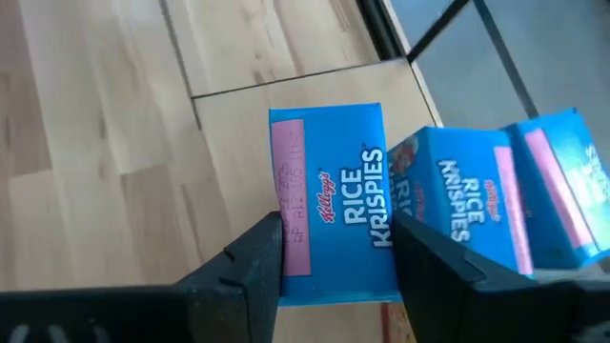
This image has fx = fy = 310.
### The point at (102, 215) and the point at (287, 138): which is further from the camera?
The point at (102, 215)

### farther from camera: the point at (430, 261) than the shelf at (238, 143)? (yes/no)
No

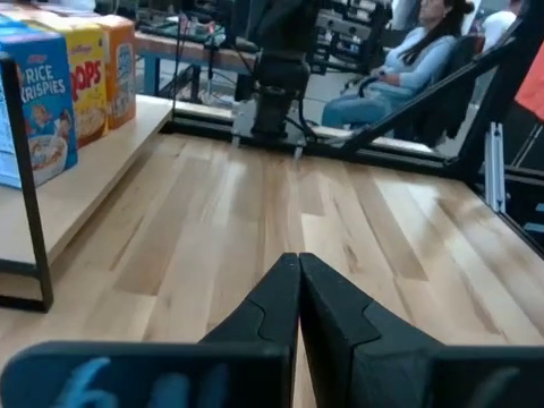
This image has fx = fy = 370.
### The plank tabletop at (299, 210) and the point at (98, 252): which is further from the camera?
The plank tabletop at (299, 210)

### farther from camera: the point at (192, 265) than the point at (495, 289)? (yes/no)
No

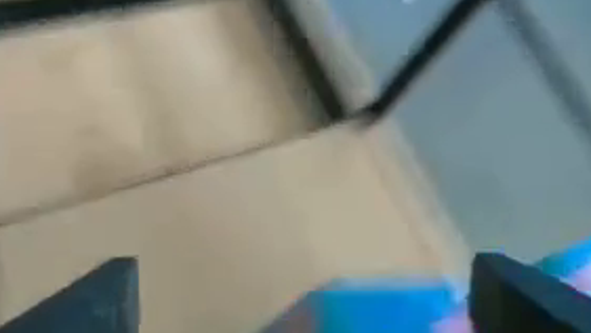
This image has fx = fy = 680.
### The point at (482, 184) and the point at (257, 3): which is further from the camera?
The point at (482, 184)

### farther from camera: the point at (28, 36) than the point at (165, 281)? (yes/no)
Yes

